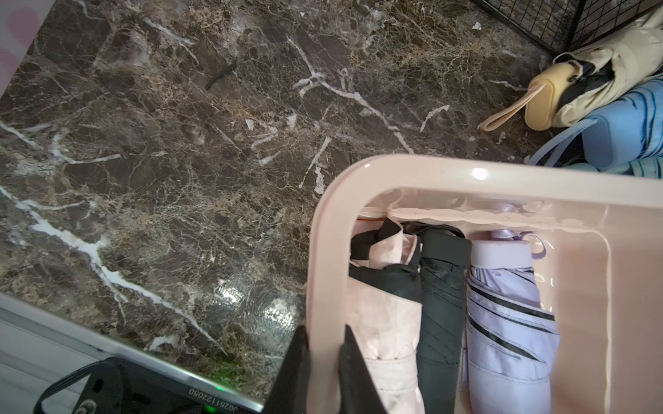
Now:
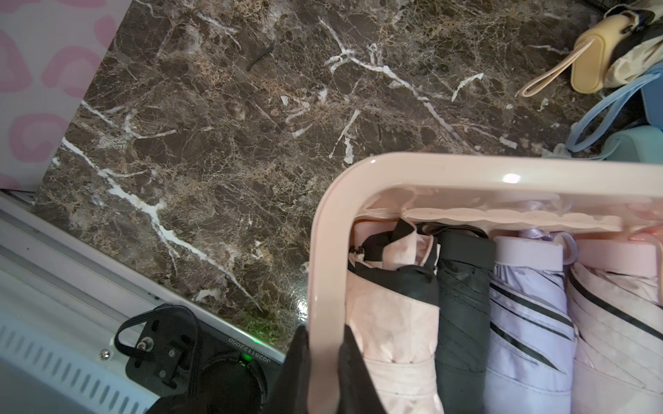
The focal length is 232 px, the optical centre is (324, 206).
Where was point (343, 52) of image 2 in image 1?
[313, 75]
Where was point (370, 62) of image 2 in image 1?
[341, 88]
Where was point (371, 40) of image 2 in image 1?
[342, 65]
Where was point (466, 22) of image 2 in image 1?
[433, 53]
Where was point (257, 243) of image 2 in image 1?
[220, 282]
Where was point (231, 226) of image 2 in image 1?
[190, 264]
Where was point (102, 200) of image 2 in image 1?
[23, 238]
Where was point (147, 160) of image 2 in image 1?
[84, 190]
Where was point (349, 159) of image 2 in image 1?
[320, 190]
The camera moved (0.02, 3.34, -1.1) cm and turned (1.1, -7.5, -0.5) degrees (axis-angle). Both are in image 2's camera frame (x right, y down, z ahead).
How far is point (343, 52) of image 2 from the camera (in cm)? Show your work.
Match in image 1: (313, 75)
Lens distortion: small, but non-square pixels can throw off triangulation
Estimated depth: about 24.1 cm
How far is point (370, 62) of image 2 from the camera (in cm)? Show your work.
Match in image 1: (341, 88)
Lens distortion: small, but non-square pixels can throw off triangulation
Estimated depth: about 24.0 cm
